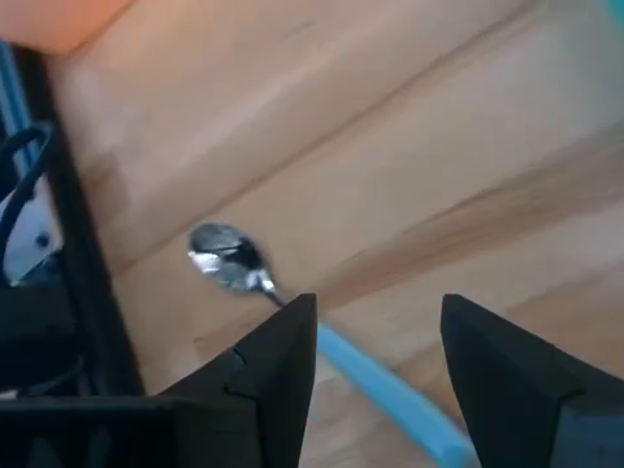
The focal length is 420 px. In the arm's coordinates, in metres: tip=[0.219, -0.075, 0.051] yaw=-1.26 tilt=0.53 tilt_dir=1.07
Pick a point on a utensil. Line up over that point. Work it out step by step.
Utensil: at (224, 252)
Going straight down, the gripper lands at: (428, 289)
Offset right in the image ≈ -0.103 m
Offset up in the image ≈ 0.014 m
Image right, in the arm's axes = (cos(yaw), sin(yaw)) = (cos(-1.26), sin(-1.26)) = (0.306, -0.952)
Image up, in the arm's axes = (-sin(yaw), cos(yaw)) = (0.952, 0.306)
Move = offset right × image right + offset up × image up = -0.103 × (0.306, -0.952) + 0.014 × (0.952, 0.306) = (-0.018, 0.102) m
New position = tip + move = (0.219, -0.075) + (-0.018, 0.102) = (0.201, 0.027) m
Distance to move = √((-0.018)² + 0.102²) = 0.104 m
Already lined up (within 0.02 m)? 0.104 ≥ 0.02, so no
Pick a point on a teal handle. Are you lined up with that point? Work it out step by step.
Teal handle: at (429, 427)
Going straight down, the gripper lands at: (428, 289)
Offset right in the image ≈ 0.001 m
Offset up in the image ≈ -0.053 m
Image right, in the arm's axes = (cos(yaw), sin(yaw)) = (cos(-1.26), sin(-1.26)) = (0.306, -0.952)
Image up, in the arm's axes = (-sin(yaw), cos(yaw)) = (0.952, 0.306)
Move = offset right × image right + offset up × image up = 0.001 × (0.306, -0.952) + (-0.053) × (0.952, 0.306) = (-0.050, -0.017) m
New position = tip + move = (0.219, -0.075) + (-0.050, -0.017) = (0.169, -0.092) m
Distance to move = √((-0.050)² + (-0.017)²) = 0.053 m
Lined up (within 0.02 m)? 0.053 ≥ 0.02, so no
